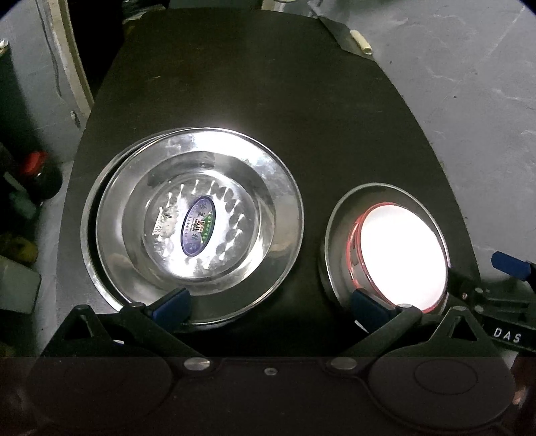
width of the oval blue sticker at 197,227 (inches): 1
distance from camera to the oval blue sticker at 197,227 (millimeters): 191
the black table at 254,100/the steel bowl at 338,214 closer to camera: steel bowl
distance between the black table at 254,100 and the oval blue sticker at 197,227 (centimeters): 17
